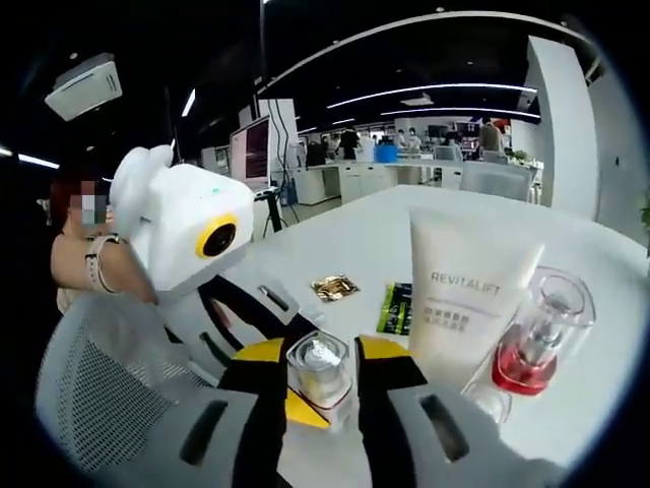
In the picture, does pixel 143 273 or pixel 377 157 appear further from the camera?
pixel 377 157

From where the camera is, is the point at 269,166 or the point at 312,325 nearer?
the point at 312,325

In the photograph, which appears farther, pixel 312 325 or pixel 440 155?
pixel 440 155

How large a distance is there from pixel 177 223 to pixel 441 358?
14.1 cm

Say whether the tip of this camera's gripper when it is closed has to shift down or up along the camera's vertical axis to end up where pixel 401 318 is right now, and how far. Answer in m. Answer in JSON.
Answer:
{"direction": "down", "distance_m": 0.045}

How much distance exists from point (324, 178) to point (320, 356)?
383.5 centimetres

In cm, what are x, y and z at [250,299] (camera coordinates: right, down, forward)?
(-5.0, 3.8, 13.8)

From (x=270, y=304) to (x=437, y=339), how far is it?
0.356 feet

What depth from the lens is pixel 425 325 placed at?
89 millimetres

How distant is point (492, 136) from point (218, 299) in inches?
162.30

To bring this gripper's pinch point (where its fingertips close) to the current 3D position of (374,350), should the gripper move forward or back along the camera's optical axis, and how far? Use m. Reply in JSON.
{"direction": "back", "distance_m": 0.038}

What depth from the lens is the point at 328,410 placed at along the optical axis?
0.10m

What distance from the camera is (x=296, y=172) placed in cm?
371.3

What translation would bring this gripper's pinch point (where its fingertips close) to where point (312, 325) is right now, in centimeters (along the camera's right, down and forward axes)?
(-1.9, 0.4, 2.1)

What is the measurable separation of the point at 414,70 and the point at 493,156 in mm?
2108

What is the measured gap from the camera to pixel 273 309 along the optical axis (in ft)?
0.47

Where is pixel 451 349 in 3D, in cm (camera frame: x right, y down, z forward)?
(6.2, 5.1, 8.0)

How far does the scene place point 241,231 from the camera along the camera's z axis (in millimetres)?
116

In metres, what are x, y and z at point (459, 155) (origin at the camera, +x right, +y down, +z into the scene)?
(2.237, -1.453, 2.761)

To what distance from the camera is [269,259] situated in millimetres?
488

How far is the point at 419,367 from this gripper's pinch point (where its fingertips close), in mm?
55

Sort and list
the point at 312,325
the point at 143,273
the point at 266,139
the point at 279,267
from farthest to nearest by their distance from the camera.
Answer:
the point at 266,139 → the point at 279,267 → the point at 312,325 → the point at 143,273

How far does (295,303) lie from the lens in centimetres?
15.3

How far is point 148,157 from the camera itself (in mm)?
78

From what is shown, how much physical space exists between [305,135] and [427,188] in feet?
15.86

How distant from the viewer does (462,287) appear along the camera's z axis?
74 millimetres

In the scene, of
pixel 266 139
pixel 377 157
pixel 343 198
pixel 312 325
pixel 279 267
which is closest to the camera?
pixel 312 325
